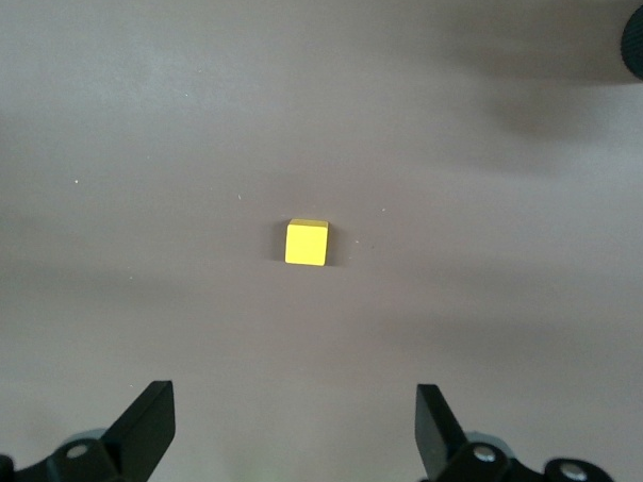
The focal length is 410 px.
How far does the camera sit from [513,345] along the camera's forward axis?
58.5 cm

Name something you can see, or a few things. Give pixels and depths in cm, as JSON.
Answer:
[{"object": "block", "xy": [307, 243], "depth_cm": 51.2}]

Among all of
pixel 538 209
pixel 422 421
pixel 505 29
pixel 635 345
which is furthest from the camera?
pixel 635 345

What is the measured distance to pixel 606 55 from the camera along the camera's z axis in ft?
1.637

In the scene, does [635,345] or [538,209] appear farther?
[635,345]

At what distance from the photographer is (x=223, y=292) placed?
58.2 centimetres

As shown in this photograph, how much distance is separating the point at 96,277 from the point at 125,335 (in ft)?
0.311

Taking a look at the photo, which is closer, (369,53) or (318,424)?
(369,53)

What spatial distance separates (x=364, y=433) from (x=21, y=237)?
22.50 inches

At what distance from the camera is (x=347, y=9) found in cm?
49.9

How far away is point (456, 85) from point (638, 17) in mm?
213

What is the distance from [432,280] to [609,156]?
27.6 cm

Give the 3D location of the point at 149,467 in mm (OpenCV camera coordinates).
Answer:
(-54, 71, 128)

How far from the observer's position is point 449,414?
12.2 cm

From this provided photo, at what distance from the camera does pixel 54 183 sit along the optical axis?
557 mm

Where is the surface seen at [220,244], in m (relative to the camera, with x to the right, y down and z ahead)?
(-0.138, 0.004, 0.567)

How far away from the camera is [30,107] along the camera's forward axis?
1.761 feet

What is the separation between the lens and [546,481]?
9.6cm
